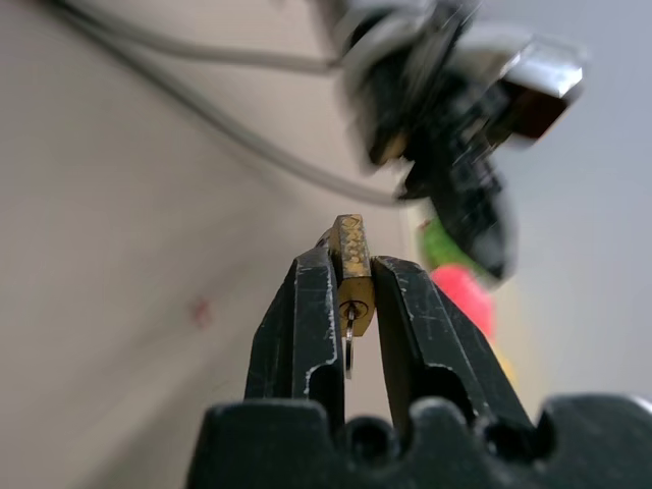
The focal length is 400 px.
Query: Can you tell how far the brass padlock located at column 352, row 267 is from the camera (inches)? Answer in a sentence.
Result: The distance from the camera to the brass padlock located at column 352, row 267 is 3.8 inches.
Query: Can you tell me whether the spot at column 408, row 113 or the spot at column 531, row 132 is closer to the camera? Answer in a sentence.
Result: Of the spot at column 408, row 113 and the spot at column 531, row 132, nearest the camera position is the spot at column 408, row 113.
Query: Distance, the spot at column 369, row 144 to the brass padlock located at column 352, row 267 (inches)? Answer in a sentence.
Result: Taking depth into account, the spot at column 369, row 144 and the brass padlock located at column 352, row 267 are 3.8 inches apart.
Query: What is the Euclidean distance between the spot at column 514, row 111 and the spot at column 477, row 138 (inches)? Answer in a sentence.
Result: The distance separating the spot at column 514, row 111 and the spot at column 477, row 138 is roughly 1.6 inches.
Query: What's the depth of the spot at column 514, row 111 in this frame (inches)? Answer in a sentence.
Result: The spot at column 514, row 111 lies at roughly 7.8 inches from the camera.
